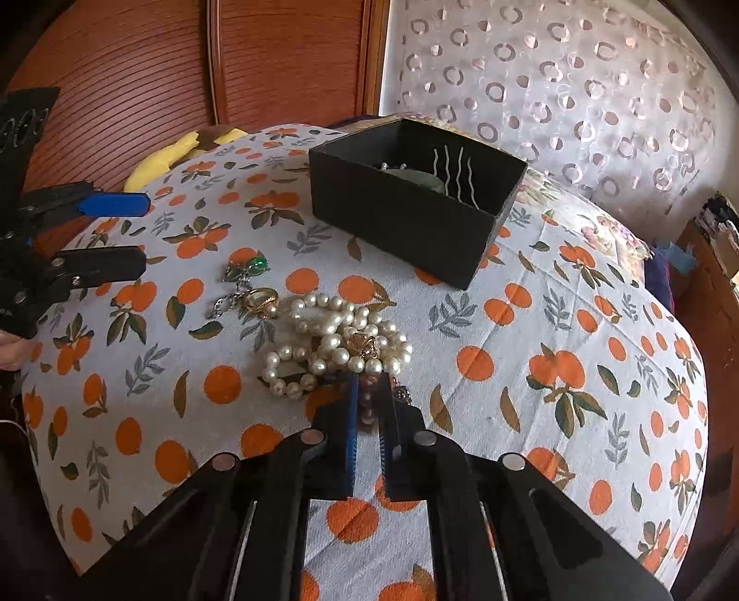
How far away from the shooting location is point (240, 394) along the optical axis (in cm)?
12.3

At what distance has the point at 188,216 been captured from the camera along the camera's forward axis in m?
0.21

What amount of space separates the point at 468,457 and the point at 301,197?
0.741 ft

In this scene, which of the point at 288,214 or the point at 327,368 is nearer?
the point at 327,368

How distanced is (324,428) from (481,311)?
12.0cm

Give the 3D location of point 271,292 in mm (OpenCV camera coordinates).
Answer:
(-57, -12, 161)

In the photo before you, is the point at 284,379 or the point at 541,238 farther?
the point at 541,238

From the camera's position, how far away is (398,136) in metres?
0.23

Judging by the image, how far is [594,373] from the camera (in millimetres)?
138

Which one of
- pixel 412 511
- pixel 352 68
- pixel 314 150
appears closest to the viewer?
pixel 412 511

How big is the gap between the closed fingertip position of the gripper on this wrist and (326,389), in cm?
2.1

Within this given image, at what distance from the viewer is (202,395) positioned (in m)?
0.12

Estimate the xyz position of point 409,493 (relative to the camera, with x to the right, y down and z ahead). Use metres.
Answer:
(0.012, 0.051, 0.067)

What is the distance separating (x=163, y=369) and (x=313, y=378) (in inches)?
3.45

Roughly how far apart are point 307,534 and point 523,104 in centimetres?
213.9

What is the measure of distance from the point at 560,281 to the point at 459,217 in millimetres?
119

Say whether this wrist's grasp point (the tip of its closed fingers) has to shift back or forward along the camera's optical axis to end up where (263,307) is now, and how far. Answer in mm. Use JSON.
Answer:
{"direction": "forward", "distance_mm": 23}

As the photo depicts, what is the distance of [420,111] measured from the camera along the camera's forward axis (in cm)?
175.5

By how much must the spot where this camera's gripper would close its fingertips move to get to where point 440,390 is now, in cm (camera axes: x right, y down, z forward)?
(3.4, 0.2, 0.2)

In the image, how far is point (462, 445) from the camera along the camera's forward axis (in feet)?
0.38

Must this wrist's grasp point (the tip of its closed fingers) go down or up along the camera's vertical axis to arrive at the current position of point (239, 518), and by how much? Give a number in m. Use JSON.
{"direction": "down", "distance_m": 0.018}

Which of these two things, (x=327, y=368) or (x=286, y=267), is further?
(x=286, y=267)

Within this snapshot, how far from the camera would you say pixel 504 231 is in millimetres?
217

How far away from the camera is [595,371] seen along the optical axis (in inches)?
5.48

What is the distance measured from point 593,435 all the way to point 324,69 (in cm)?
127.8

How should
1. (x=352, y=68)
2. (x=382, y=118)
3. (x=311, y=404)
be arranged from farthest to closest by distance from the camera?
(x=382, y=118), (x=352, y=68), (x=311, y=404)

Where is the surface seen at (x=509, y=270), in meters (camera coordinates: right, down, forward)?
(0.102, -0.030, 0.187)
